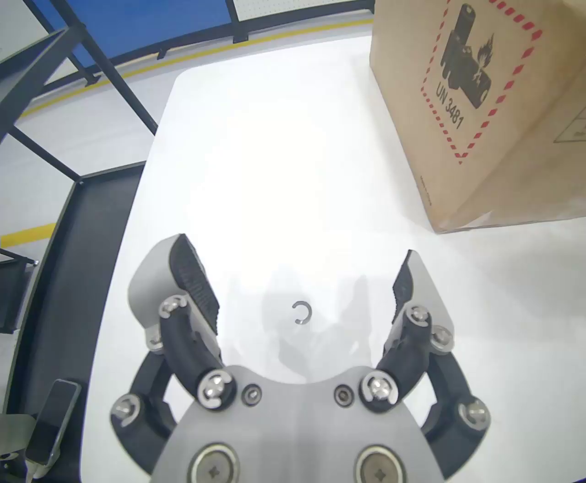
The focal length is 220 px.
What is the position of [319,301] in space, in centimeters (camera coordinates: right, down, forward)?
(1.8, 5.1, 18.7)

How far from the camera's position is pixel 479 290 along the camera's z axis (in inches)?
6.86

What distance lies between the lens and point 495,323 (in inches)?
6.37

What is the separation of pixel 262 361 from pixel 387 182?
0.210m

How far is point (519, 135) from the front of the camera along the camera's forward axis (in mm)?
103

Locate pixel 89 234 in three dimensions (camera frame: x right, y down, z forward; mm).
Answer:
(-578, -20, 576)

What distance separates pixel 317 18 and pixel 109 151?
78.84 inches

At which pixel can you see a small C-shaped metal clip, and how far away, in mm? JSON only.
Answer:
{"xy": [302, 314], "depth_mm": 185}

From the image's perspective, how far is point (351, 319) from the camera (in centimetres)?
17.8

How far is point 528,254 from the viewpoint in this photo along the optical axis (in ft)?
0.591

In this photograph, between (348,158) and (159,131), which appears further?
(159,131)

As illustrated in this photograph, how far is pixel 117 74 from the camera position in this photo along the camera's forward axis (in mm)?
425

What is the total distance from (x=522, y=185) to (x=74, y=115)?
2.671 m

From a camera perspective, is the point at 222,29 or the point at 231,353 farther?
the point at 222,29

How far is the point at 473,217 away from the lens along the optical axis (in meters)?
0.173

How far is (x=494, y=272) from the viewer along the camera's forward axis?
17.8 centimetres

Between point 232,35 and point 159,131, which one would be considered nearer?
point 159,131

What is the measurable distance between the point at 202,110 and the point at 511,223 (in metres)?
0.420
